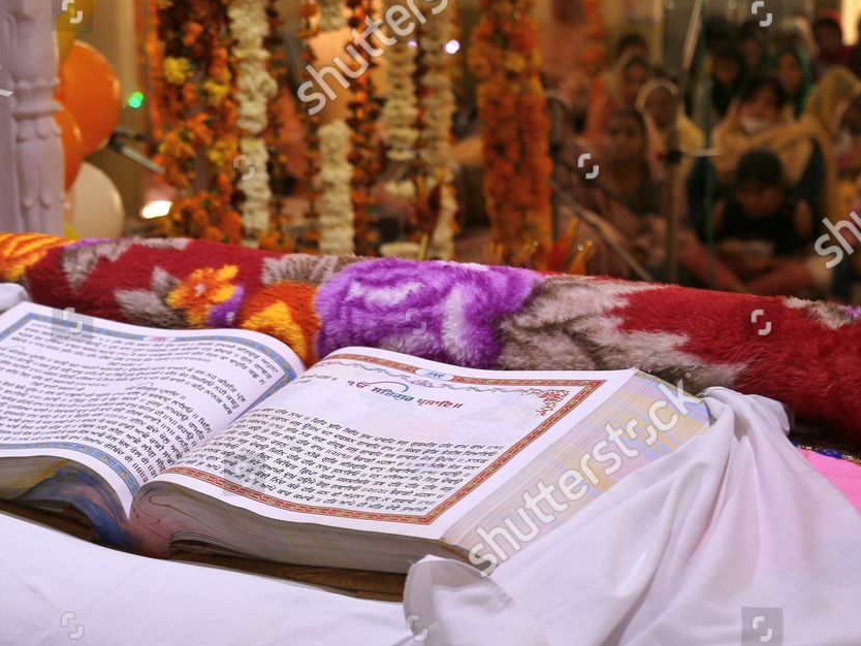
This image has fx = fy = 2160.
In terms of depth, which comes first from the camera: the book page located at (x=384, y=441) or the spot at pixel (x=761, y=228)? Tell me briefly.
Going with the book page located at (x=384, y=441).
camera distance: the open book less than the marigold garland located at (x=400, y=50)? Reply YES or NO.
YES.
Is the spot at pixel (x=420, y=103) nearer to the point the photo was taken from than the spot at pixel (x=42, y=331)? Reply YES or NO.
NO.
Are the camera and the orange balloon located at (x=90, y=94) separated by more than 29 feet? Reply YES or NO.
NO.
